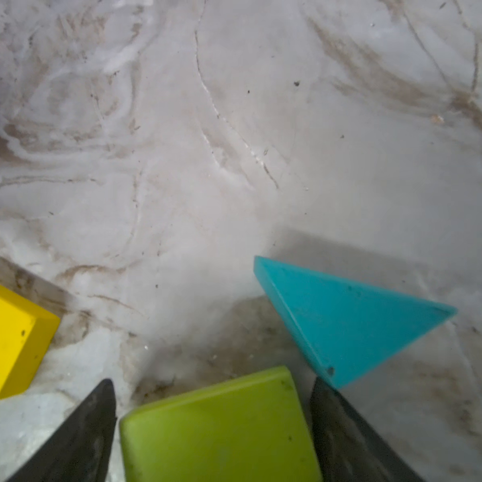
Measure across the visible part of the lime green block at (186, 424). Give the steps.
Actual size ≈ 5.8 cm
Edge pixels: (120, 424), (307, 424)
Size in the image = 307 − 120 = 187 px
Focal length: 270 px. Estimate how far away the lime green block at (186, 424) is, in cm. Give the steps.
Depth = focal length × actual size / size in the image = 270 × 5.8 / 187 = 8.4 cm
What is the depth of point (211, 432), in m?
0.08
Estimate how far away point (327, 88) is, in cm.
13.1
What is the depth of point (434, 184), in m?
0.11
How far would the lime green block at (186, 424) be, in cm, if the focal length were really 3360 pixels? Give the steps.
Depth = focal length × actual size / size in the image = 3360 × 5.8 / 187 = 104.2 cm
